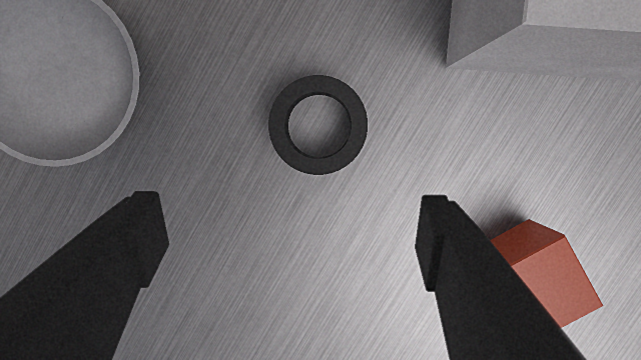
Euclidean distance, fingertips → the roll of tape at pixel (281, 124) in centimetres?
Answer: 9.4 cm
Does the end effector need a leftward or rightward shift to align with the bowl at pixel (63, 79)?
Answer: left
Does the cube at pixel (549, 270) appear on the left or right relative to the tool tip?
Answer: right
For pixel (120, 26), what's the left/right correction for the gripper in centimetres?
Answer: 8.6 cm left
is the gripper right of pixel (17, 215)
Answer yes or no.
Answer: yes
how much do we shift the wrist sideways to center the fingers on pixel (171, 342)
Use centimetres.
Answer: 7.4 cm left
